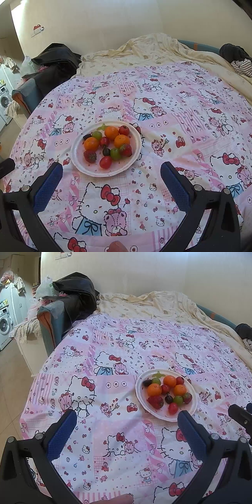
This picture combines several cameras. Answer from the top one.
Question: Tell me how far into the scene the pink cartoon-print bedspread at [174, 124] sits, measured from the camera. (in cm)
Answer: 33.7

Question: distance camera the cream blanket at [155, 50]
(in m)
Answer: 1.138

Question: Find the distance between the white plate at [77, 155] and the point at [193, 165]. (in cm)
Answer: 30.6

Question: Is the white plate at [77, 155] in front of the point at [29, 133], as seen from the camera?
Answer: yes

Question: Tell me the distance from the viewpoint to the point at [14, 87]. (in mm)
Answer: 1812

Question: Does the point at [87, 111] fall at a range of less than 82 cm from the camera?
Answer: yes

